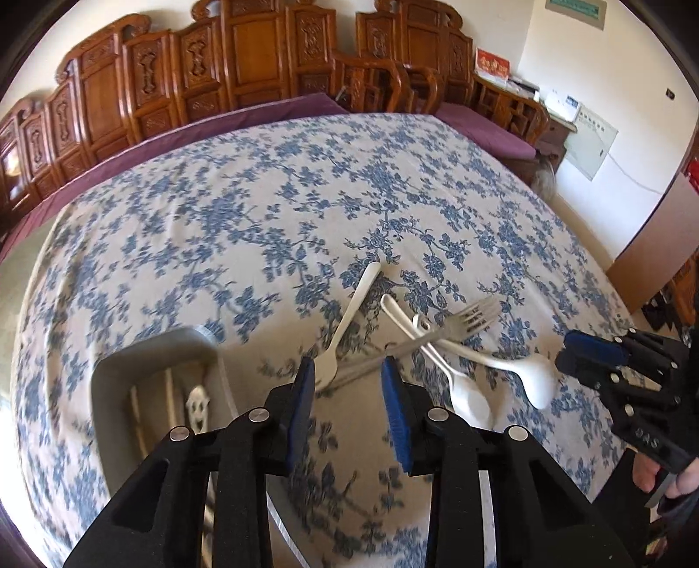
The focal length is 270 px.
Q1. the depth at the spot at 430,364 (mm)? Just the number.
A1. 217

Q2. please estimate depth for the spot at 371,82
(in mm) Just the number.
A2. 667

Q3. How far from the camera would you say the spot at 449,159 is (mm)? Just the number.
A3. 434

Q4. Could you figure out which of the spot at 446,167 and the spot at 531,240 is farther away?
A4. spot at 446,167

